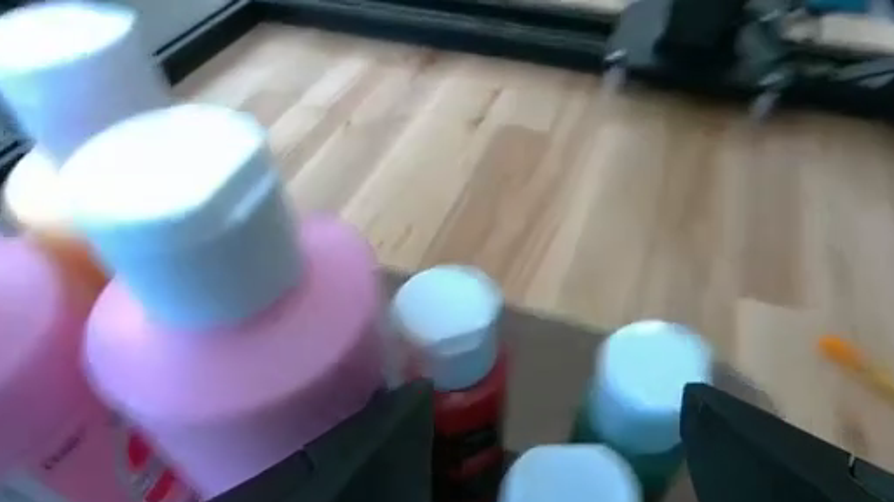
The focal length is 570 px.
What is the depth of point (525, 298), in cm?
28.2
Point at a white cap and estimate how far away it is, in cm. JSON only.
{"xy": [58, 54], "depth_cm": 9.8}
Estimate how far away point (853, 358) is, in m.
0.257
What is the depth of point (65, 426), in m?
0.100
